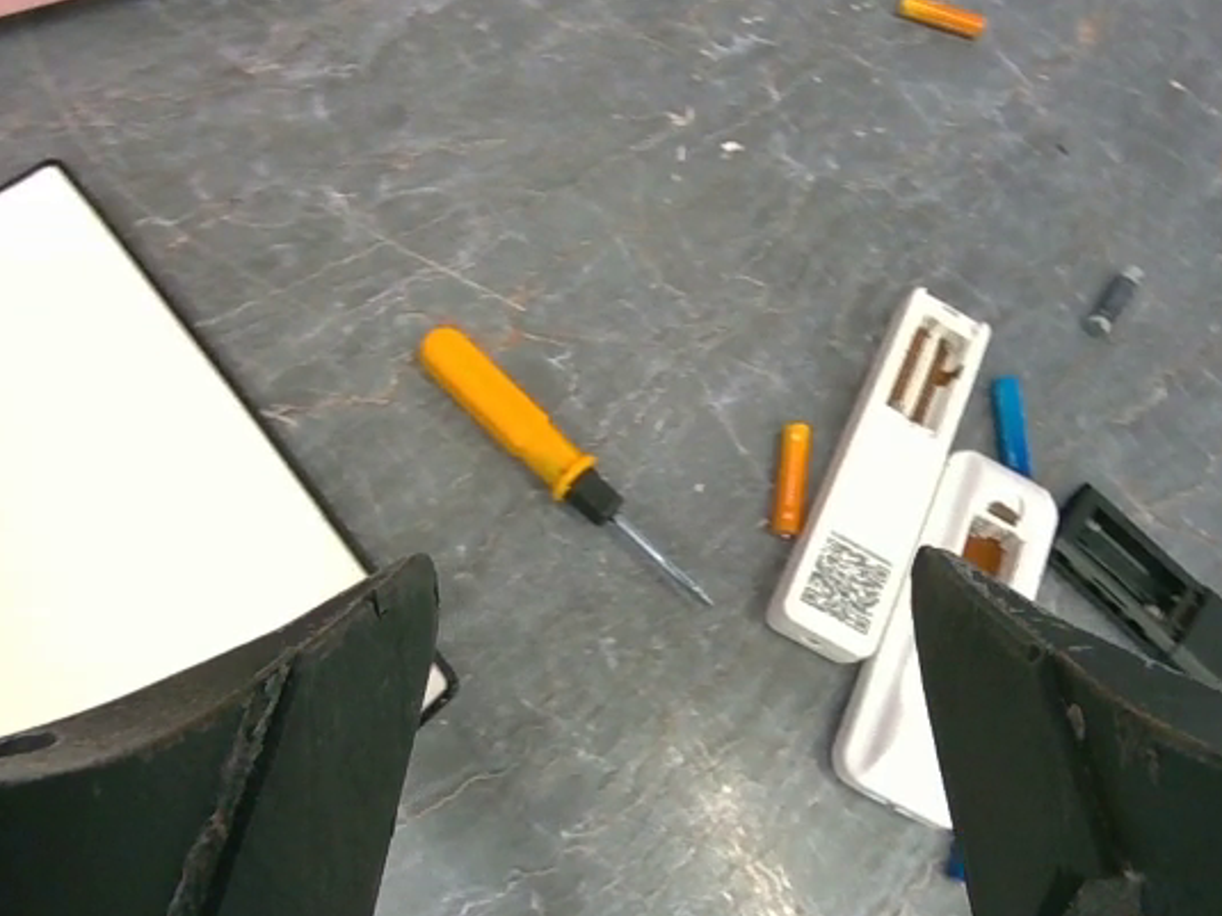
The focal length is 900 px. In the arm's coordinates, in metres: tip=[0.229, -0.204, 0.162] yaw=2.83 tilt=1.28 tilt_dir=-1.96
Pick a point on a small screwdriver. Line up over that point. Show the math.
Small screwdriver: pixel (455, 364)
Where the gripper would land: (563, 707)
Offset right in the picture: about -0.043 m
Offset up in the picture: about 0.109 m
Picture right, in the arm's axes = (cos(yaw), sin(yaw)) = (cos(2.83), sin(2.83)) = (-0.952, 0.307)
Picture up, in the arm's axes = (-sin(yaw), cos(yaw)) = (-0.307, -0.952)
Move = offset right * picture right + offset up * picture up = -0.043 * (-0.952, 0.307) + 0.109 * (-0.307, -0.952) = (0.007, -0.117) m
Goal = tip + move = (0.229, -0.204) + (0.007, -0.117) = (0.236, -0.321) m
Distance to move = sqrt(0.007^2 + (-0.117)^2) = 0.117 m
Lined up before moving (within 0.02 m)? 0.117 >= 0.02, so no
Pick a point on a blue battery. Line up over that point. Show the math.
Blue battery: pixel (1008, 414)
Where the gripper would land: (563, 707)
Offset right in the picture: about 0.172 m
Offset up in the picture: about 0.117 m
Picture right, in the arm's axes = (cos(yaw), sin(yaw)) = (cos(2.83), sin(2.83)) = (-0.952, 0.307)
Picture up, in the arm's axes = (-sin(yaw), cos(yaw)) = (-0.307, -0.952)
Move = offset right * picture right + offset up * picture up = 0.172 * (-0.952, 0.307) + 0.117 * (-0.307, -0.952) = (-0.200, -0.059) m
Goal = tip + move = (0.229, -0.204) + (-0.200, -0.059) = (0.029, -0.263) m
Distance to move = sqrt((-0.200)^2 + (-0.059)^2) = 0.209 m
Lined up before moving (within 0.02 m)? 0.209 >= 0.02, so no
